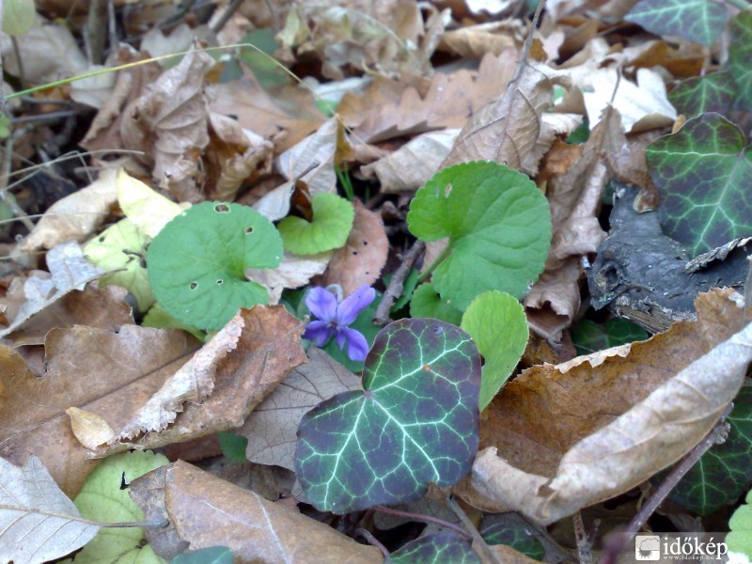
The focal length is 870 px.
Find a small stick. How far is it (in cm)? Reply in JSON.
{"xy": [398, 283], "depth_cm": 23.3}
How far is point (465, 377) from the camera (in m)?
0.19
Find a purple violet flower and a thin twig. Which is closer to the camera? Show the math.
Purple violet flower: at (338, 319), depth: about 21.5 cm
Thin twig: at (424, 520), depth: about 18.3 cm
Depths: 18.3 < 21.5
Answer: thin twig
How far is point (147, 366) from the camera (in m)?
0.21
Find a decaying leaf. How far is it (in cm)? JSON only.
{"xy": [214, 383], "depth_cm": 20.2}
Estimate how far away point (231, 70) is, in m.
0.31
